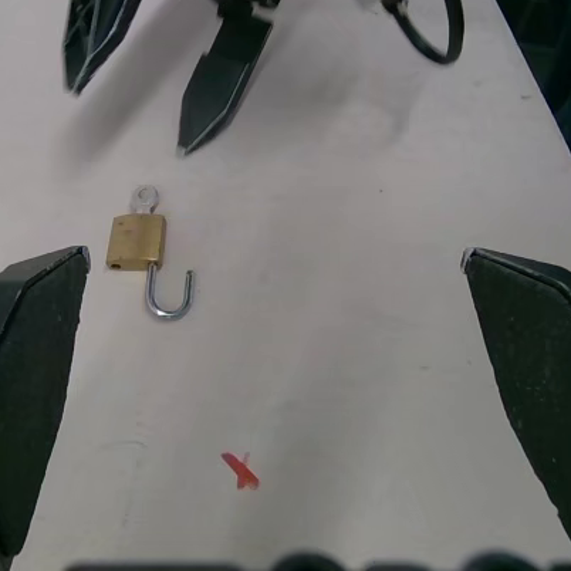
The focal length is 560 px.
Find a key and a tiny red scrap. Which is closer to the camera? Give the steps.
Key: at (145, 196), depth ≈ 24.6 cm
Tiny red scrap: at (239, 469), depth ≈ 18.6 cm
Comparison: 18.6 < 24.6
Answer: tiny red scrap
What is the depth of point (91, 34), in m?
0.206
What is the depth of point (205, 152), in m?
0.259
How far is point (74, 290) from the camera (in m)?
0.097
